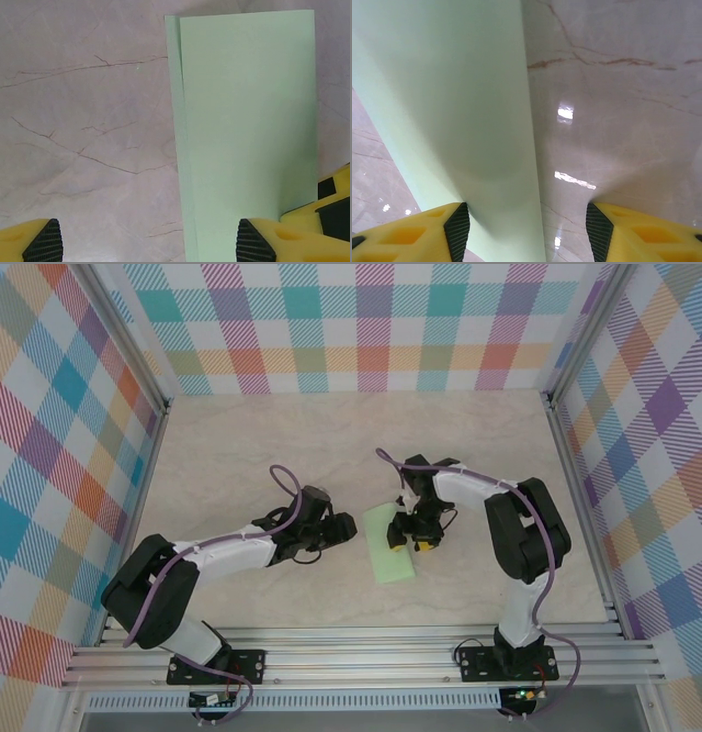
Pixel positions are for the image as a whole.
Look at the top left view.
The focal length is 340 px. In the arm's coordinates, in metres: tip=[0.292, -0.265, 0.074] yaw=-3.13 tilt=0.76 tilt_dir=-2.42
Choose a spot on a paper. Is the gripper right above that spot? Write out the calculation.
Paper: pixel (247, 133)
Going straight down, the gripper lands at: (66, 195)
Offset right in the picture ≈ 0.106 m
Offset up in the picture ≈ 0.021 m
Picture right, in the arm's axes = (cos(yaw), sin(yaw)) = (cos(-3.13), sin(-3.13)) = (-1.000, -0.012)
Picture up, in the arm's axes = (-sin(yaw), cos(yaw)) = (0.012, -1.000)
Move = offset right × picture right + offset up × picture up = 0.106 × (-1.000, -0.012) + 0.021 × (0.012, -1.000) = (-0.106, -0.022) m
Target = tip + move = (0.292, -0.265) + (-0.106, -0.022) = (0.186, -0.287) m
Length of the move = √((-0.106)² + (-0.022)²) = 0.108 m
Lined up (within 0.02 m)? 0.108 ≥ 0.02, so no
